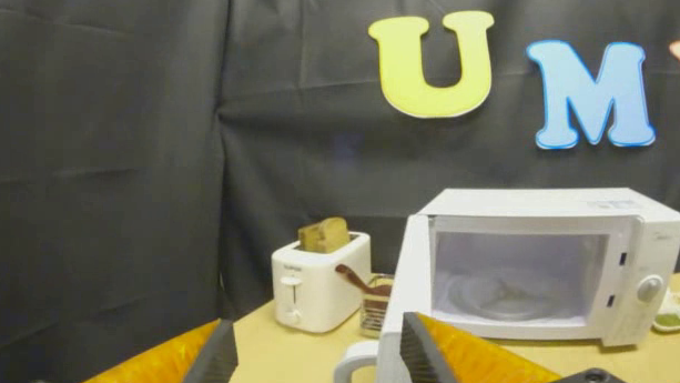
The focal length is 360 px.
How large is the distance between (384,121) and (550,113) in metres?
0.466

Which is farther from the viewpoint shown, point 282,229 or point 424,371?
point 282,229

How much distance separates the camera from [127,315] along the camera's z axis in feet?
2.463

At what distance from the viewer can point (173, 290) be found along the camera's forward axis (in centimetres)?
89.6

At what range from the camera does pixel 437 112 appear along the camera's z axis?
0.905 metres

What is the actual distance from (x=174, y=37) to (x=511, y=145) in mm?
1026

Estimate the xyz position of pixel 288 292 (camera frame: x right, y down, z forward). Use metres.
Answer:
(-0.092, 0.215, 0.632)

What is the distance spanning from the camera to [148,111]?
823mm

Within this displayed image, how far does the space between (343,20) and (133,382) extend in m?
1.106

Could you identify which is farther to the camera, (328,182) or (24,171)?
(328,182)

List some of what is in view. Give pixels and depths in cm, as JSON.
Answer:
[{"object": "white toaster", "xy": [317, 280], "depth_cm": 61.3}, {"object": "white microwave", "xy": [600, 258], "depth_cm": 45.7}]

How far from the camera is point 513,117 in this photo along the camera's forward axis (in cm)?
84.2

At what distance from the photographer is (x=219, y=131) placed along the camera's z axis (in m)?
1.070

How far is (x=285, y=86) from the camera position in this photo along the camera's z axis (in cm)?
102.7

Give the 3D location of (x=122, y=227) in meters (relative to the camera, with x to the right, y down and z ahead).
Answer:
(-0.536, 0.111, 0.759)

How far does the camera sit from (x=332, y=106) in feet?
3.242

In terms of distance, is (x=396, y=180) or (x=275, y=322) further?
(x=396, y=180)
